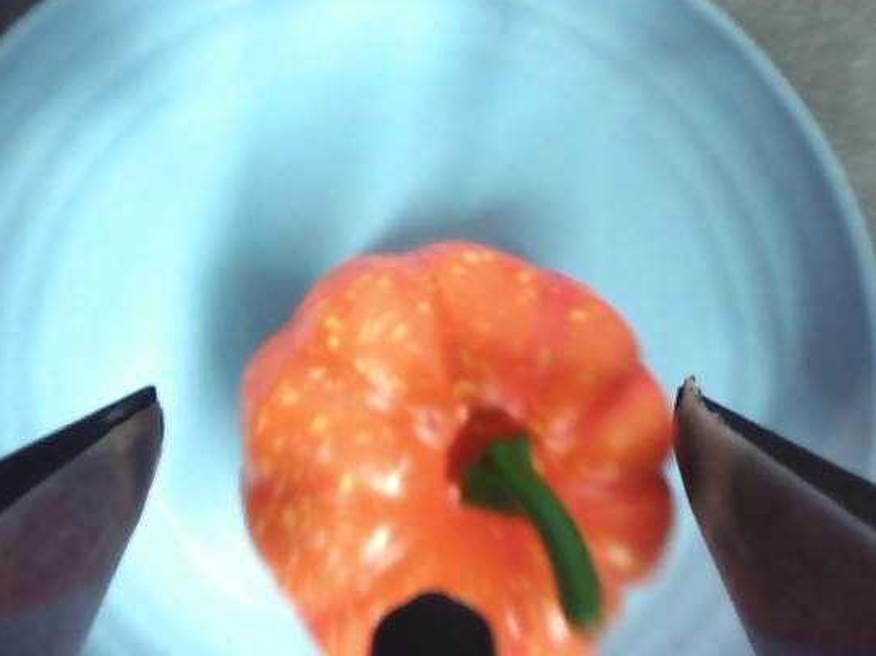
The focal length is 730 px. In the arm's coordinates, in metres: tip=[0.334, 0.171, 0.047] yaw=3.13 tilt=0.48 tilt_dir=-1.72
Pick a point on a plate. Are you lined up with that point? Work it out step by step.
Plate: at (301, 80)
Spot straight below the gripper: (420, 406)
Error right in the image ≈ -0.026 m
Error up in the image ≈ 0.071 m
Image right, in the arm's axes = (cos(yaw), sin(yaw)) = (cos(3.13), sin(3.13)) = (-1.000, 0.012)
Image up, in the arm's axes = (-sin(yaw), cos(yaw)) = (-0.012, -1.000)
Move = error right · image right + error up · image up = -0.026 · (-1.000, 0.012) + 0.071 · (-0.012, -1.000) = (0.025, -0.071) m
Goal = tip + move = (0.334, 0.171) + (0.025, -0.071) = (0.359, 0.100) m
Distance to move = √(0.025² + (-0.071)²) = 0.075 m
Lined up (within 0.02 m)? 0.075 ≥ 0.02, so no
